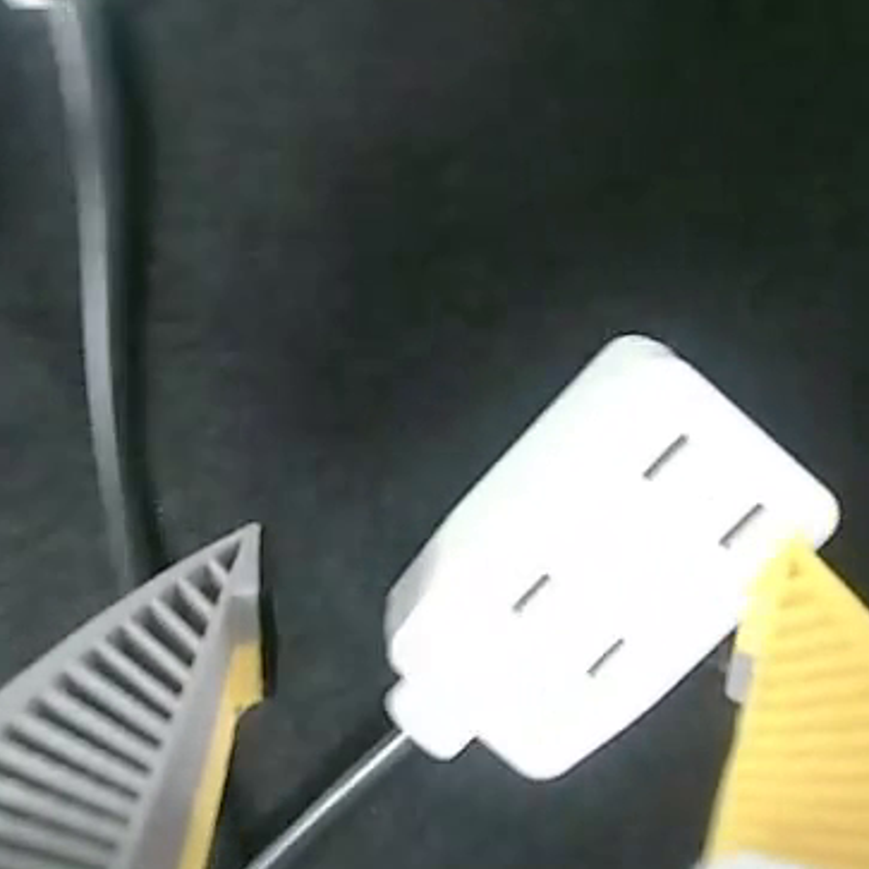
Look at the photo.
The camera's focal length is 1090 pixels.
(1) Actual length of the white outlet socket block at pixel <597, 561>, please. Use mm. Digits only.
Solution: 57
(2) How broad is the white outlet socket block at pixel <597, 561>? Use mm. Digits only.
Solution: 33
